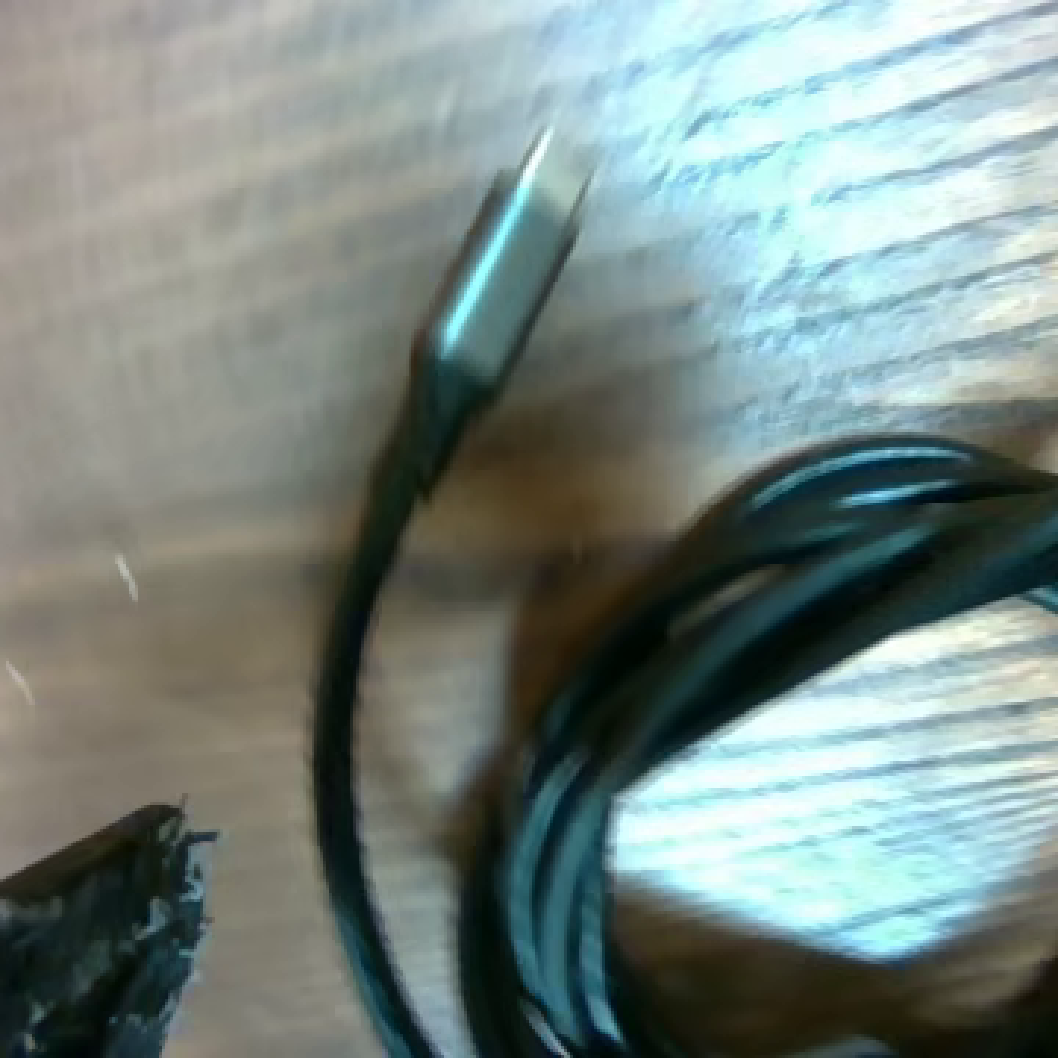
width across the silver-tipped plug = 1.1cm
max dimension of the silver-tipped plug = 2.9cm
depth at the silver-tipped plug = 11.3cm
